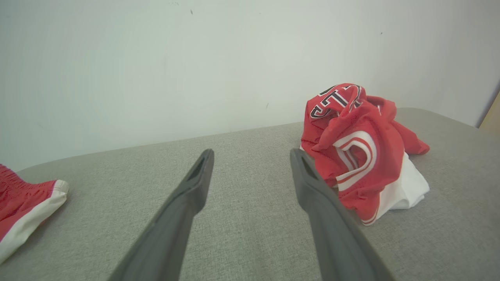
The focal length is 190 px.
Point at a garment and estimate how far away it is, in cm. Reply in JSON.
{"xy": [358, 143], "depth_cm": 19.2}
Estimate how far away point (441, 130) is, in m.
0.409
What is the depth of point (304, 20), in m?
0.515
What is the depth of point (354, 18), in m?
0.545
